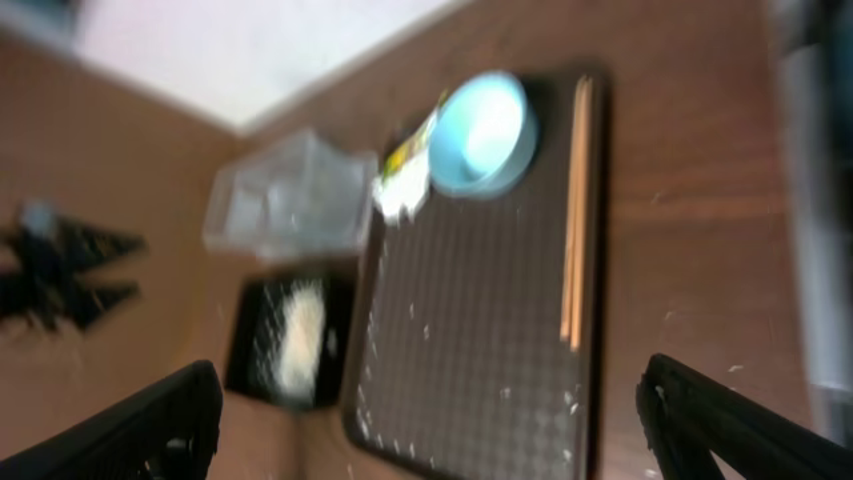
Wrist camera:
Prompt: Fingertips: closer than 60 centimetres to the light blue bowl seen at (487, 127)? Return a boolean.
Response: True

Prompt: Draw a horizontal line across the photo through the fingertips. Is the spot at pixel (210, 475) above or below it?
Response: Below

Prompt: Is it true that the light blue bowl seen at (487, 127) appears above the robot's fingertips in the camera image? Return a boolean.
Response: True

